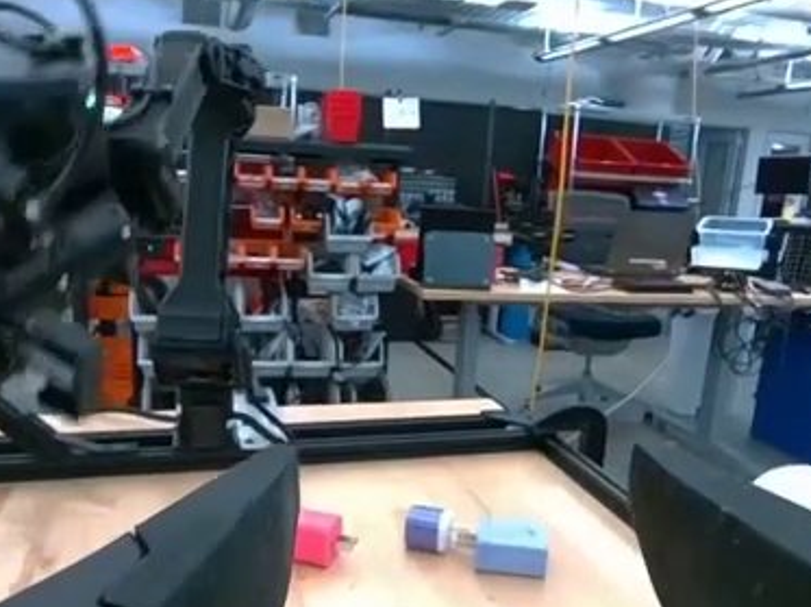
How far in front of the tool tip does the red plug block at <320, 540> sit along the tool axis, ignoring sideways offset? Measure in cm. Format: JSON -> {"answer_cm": 35}
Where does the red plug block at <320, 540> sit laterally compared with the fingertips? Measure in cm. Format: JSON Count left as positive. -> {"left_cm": 7}
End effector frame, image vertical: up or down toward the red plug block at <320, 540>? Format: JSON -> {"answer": "down"}
